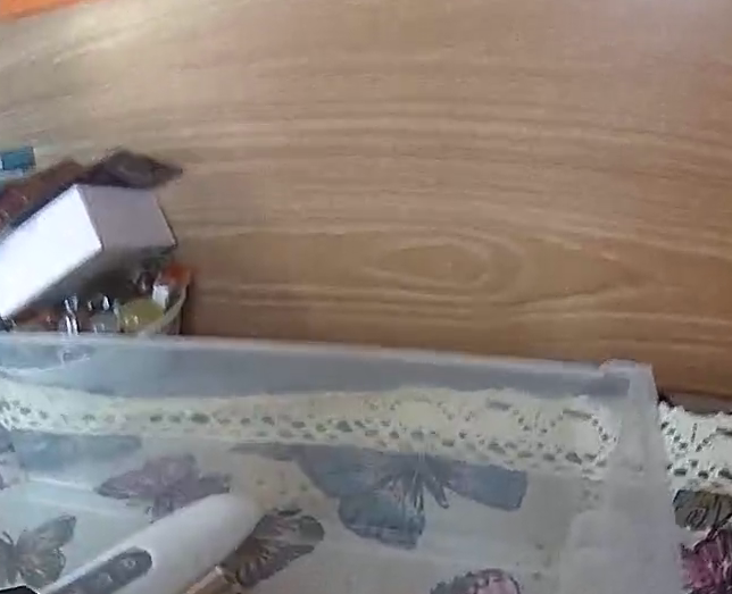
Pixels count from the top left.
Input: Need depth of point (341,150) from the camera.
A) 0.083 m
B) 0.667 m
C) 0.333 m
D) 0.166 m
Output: C) 0.333 m
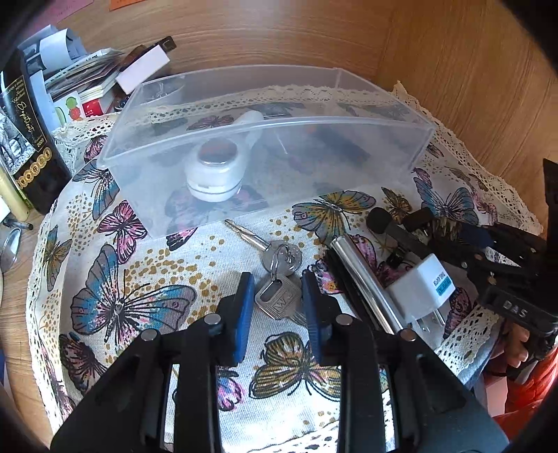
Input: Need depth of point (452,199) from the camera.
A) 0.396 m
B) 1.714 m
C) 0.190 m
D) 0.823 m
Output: C) 0.190 m
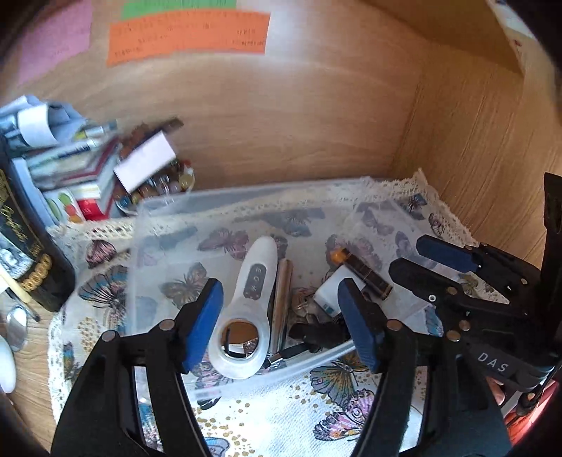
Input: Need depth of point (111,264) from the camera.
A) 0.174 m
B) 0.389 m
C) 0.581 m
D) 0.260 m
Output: A) 0.174 m
